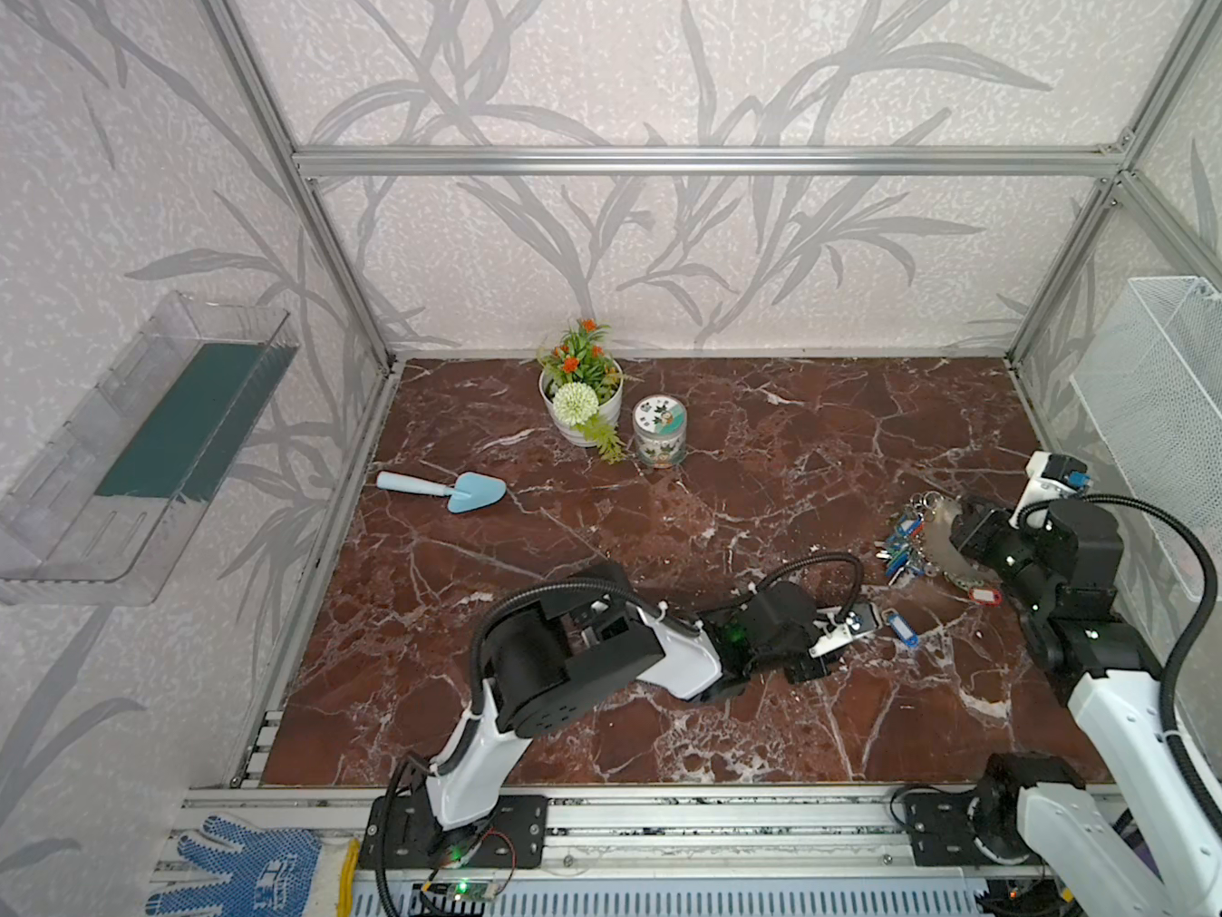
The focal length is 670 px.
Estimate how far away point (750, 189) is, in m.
1.04
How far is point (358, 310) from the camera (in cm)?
115.7
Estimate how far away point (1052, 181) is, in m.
1.02
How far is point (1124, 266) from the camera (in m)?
1.01
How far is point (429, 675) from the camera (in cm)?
86.8
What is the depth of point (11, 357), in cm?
57.7
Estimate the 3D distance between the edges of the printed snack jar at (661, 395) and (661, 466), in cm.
11.4
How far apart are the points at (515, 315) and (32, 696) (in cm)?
81.4
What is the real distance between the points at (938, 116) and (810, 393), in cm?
47.1
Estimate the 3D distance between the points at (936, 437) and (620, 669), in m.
0.80
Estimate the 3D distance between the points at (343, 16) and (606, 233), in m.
0.45
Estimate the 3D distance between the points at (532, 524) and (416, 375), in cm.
40.6
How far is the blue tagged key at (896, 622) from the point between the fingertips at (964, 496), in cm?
21.1
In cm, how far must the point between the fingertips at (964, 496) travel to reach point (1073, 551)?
22.4
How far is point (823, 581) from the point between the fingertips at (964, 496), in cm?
24.0
